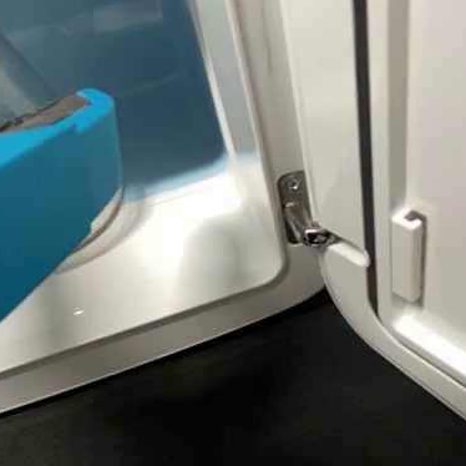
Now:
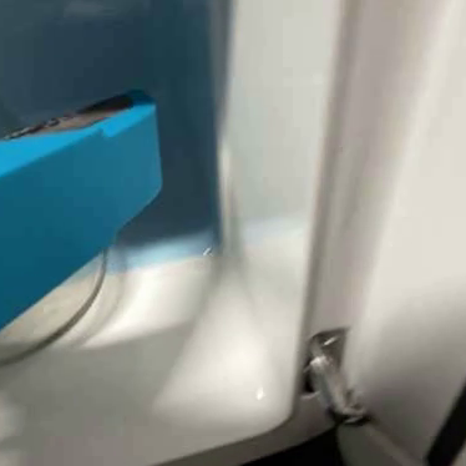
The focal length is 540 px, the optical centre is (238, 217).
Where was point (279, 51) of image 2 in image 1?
out of view
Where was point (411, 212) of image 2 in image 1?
[297, 32]
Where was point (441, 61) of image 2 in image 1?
out of view
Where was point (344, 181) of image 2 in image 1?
[257, 27]
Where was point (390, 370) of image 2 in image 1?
[326, 178]
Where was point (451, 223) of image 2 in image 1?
[315, 26]
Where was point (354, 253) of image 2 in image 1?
[283, 91]
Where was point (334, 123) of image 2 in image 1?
out of view
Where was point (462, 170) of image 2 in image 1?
out of view
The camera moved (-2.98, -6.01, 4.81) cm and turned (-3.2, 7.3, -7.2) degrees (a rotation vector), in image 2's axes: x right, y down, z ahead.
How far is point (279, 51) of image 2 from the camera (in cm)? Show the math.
In image 1: out of view, so can't triangulate
Depth by eye ~ 11.8 cm
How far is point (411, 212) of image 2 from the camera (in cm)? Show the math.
In image 1: (297, 32)
Lens distortion: small
With the camera's turn undone = (297, 32) rotated by (3.2, -7.3, 7.2) degrees = (253, 4)
Parallax in y = 4 - 212 = -208 px
Pixels from centre = 4 - 217 = -213 px
Depth = (focal length * move down - pixels from centre * move ahead) / parallax = (540 * (-6.01) - (-213) * 4.81) / (-208) = (-3245.4 - (-1024.53)) / (-208) = -2220.87 / (-208) = 10.7 cm
